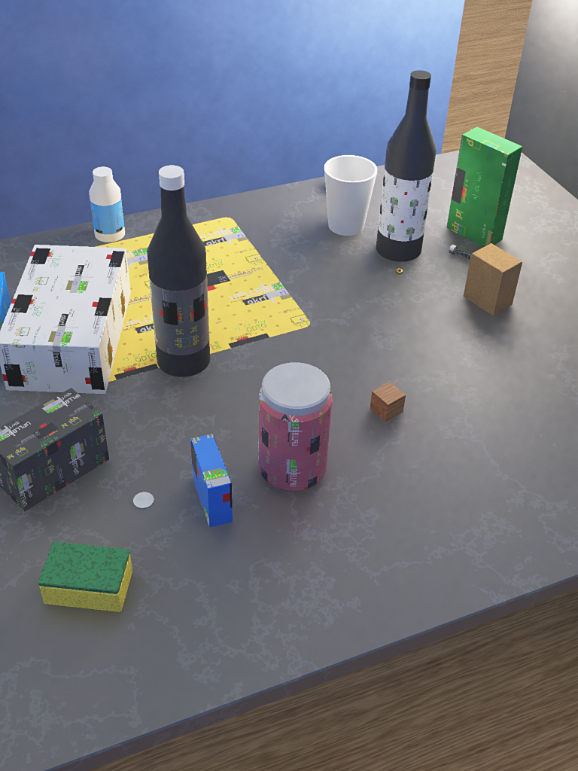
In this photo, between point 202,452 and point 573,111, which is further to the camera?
point 573,111

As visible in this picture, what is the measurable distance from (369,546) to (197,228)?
70.7cm

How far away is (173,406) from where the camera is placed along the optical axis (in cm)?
126.2

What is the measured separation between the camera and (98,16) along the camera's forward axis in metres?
1.624

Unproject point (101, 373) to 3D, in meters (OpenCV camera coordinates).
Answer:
(-0.251, -0.016, 1.250)

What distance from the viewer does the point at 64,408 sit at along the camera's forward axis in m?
1.138

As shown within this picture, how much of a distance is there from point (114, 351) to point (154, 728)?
1.875 feet

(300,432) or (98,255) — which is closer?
(300,432)

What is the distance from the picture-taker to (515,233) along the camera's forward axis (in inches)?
62.85

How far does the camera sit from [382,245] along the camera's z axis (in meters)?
1.521

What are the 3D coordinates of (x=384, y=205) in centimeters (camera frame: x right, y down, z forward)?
(15.1, -28.5, 147.7)

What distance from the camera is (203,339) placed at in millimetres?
1282

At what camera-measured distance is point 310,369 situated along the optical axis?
1.107m

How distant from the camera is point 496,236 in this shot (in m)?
1.554

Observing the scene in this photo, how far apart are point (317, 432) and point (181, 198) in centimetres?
33.2

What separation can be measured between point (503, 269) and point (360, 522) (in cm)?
47.6

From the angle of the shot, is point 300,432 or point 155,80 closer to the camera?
point 300,432
